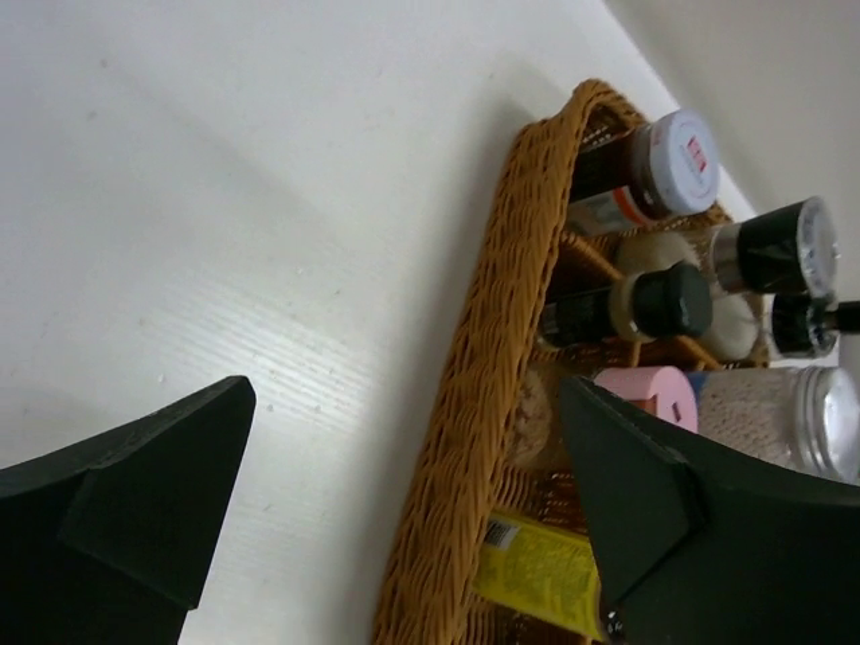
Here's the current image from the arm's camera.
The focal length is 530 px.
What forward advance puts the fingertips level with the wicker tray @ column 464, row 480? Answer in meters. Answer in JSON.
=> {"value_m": 0.022}
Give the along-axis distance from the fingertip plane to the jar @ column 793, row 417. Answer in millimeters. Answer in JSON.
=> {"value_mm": 49}
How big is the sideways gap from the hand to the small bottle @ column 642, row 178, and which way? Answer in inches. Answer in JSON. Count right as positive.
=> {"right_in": 5.3}
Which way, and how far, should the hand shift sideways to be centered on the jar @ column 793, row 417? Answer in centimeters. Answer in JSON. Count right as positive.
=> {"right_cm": 19.2}
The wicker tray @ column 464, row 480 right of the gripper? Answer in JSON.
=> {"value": true}
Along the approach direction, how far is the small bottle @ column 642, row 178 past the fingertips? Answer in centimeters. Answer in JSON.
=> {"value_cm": 18.2}
